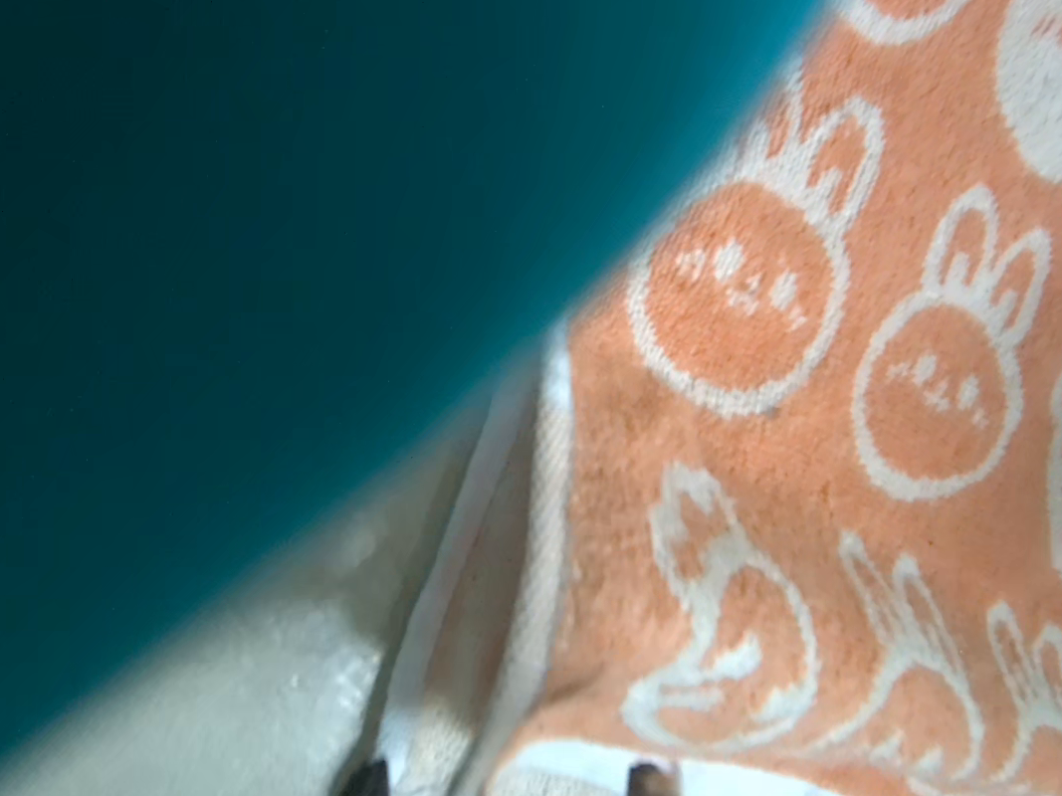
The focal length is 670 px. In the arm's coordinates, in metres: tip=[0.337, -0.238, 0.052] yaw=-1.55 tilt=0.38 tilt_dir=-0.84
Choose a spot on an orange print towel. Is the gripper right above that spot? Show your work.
Orange print towel: pixel (968, 390)
Going straight down, the gripper lands at: (447, 587)
Error right in the picture ≈ 0.122 m
Error up in the picture ≈ 0.027 m
Picture right, in the arm's axes = (cos(yaw), sin(yaw)) = (cos(-1.55), sin(-1.55)) = (0.021, -1.000)
Picture up, in the arm's axes = (-sin(yaw), cos(yaw)) = (1.000, 0.021)
Move = error right · picture right + error up · picture up = 0.122 · (0.021, -1.000) + 0.027 · (1.000, 0.021) = (0.030, -0.121) m
Target = tip + move = (0.337, -0.238) + (0.030, -0.121) = (0.367, -0.359) m
Distance to move = √(0.030² + (-0.121)²) = 0.125 m
Lined up (within 0.02 m)? 0.125 ≥ 0.02, so no
